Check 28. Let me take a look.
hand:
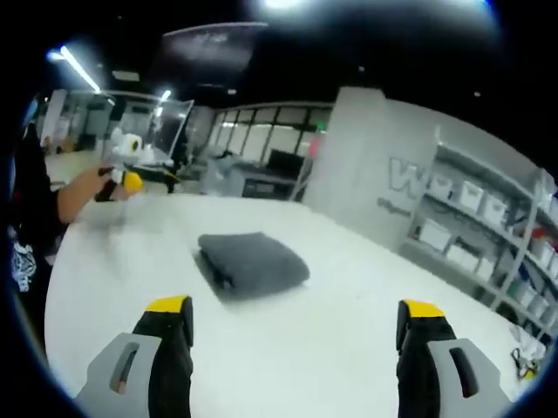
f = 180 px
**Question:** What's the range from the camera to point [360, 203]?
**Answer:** 102.1 inches

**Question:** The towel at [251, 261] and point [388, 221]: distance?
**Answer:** 98.5 inches

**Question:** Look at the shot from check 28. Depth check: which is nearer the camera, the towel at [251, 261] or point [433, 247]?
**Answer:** The towel at [251, 261]

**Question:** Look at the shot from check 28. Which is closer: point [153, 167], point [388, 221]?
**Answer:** Point [153, 167]

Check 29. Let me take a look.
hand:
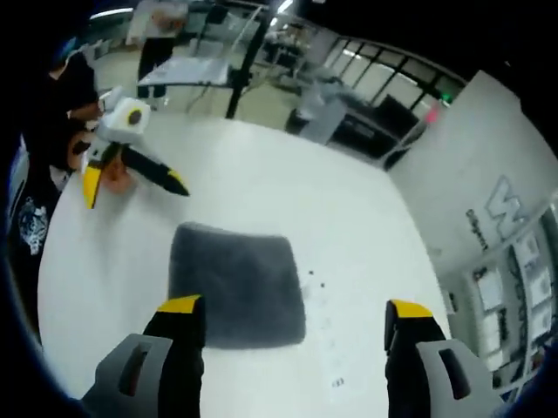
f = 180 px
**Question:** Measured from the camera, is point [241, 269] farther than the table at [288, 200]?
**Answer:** No

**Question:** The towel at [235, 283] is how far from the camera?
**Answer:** 8.5 inches

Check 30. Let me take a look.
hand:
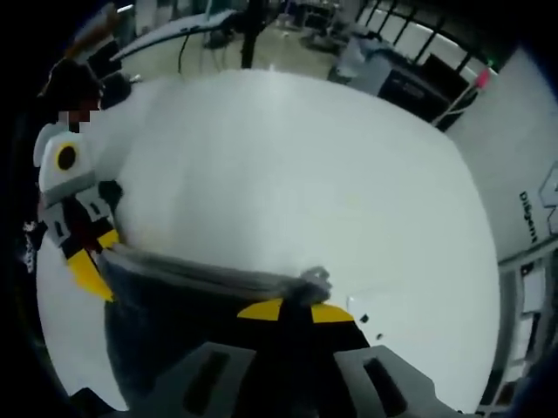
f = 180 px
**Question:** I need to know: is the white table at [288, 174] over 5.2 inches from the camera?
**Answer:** Yes

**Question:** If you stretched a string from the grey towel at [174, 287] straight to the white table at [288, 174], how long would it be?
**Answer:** 6.8 inches

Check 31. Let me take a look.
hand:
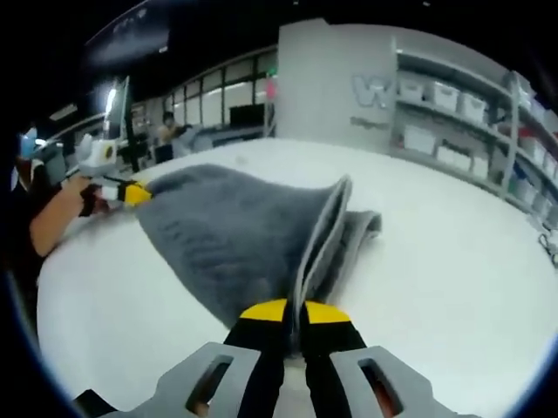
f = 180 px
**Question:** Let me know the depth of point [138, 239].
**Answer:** 7.4 inches

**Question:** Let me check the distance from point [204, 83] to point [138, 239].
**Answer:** 214.1 inches

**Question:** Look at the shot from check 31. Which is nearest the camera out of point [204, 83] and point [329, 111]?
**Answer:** Point [329, 111]

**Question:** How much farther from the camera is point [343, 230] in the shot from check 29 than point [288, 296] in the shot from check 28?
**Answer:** 4.2 inches

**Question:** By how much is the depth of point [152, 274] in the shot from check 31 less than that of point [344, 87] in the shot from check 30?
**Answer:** 8.6 inches

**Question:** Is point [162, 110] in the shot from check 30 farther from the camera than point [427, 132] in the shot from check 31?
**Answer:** No

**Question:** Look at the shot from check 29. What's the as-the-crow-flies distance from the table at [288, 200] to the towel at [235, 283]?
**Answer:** 9.6 inches

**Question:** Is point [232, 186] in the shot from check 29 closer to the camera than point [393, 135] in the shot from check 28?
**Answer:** Yes

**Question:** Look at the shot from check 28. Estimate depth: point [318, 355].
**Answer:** 8.6 inches

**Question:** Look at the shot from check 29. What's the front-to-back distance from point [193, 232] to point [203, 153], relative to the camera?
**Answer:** 6.1 inches

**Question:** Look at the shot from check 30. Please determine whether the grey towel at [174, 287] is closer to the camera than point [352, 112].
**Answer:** Yes

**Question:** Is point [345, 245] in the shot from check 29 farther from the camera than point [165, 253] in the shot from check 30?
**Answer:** Yes

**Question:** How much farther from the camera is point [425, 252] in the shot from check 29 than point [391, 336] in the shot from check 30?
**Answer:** 17.0 inches

